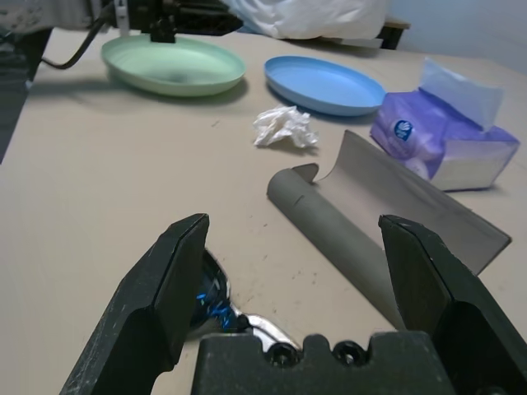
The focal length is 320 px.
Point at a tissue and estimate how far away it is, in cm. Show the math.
Position in the image: (281, 123)
Edge pixels: (254, 127), (309, 127)
Apparent size = 309 - 254 = 55 px
Physical size ≈ 5.7 cm
Distance = focal length × physical size / apparent size = 320 × 5.7 / 55 = 33.2 cm
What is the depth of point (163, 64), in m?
0.454
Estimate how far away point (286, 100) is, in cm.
44.3
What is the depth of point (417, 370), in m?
0.056
